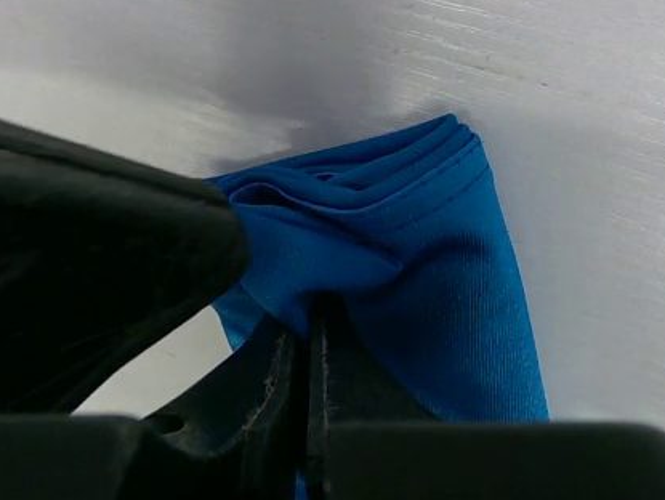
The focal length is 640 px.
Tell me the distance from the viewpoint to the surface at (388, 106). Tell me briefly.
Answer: The surface at (388, 106) sits 130 mm from the camera.
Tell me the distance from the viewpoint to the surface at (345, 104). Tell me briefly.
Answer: The surface at (345, 104) sits 133 mm from the camera.
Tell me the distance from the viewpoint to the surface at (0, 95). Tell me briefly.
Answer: The surface at (0, 95) sits 165 mm from the camera.
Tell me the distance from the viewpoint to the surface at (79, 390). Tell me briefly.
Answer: The surface at (79, 390) sits 95 mm from the camera.
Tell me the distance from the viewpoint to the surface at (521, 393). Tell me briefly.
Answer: The surface at (521, 393) sits 136 mm from the camera.
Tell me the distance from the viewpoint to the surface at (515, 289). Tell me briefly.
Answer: The surface at (515, 289) sits 132 mm from the camera.
